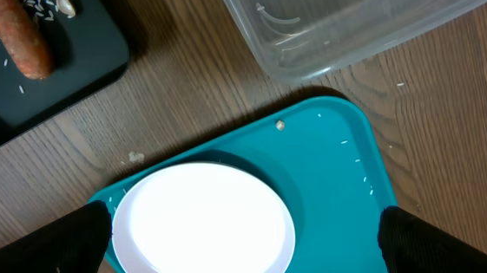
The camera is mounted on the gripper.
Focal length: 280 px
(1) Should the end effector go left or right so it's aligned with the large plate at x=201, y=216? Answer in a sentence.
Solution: Horizontally, the large plate at x=201, y=216 is offset from the gripper to the left.
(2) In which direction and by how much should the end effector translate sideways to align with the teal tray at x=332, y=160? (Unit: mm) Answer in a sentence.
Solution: Lining my fingers up with the teal tray at x=332, y=160 takes a sideways move of 87 millimeters to the right.
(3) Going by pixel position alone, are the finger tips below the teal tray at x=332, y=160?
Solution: Yes.
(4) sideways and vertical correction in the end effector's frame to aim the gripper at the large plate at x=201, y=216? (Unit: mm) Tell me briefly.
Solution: Move 47 millimeters to the left and 150 millimeters down.
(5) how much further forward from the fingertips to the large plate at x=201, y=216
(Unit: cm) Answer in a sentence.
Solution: The remaining forward travel before the fingers are even with the large plate at x=201, y=216 is 14.9 centimeters.
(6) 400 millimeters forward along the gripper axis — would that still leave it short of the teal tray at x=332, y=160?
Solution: no
